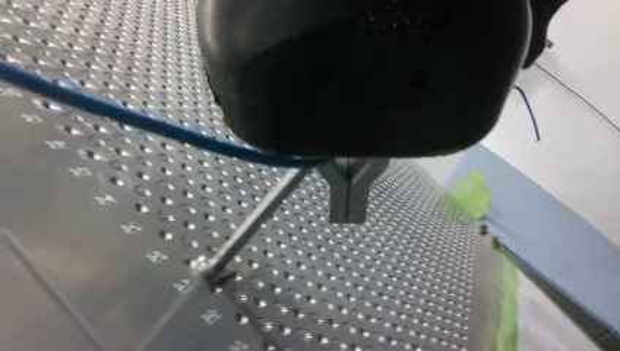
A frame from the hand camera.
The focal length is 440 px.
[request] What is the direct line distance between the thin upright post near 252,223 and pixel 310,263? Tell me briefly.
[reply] They're about 0.099 metres apart.
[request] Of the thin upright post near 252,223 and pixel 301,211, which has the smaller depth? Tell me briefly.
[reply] The thin upright post near 252,223 is the nearer one.
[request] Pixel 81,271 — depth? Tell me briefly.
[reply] It's roughly 0.188 metres from the lens.
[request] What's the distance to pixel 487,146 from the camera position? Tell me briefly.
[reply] It's about 1.300 metres away.
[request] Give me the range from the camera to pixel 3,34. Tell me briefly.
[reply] I'd estimate 0.271 metres.
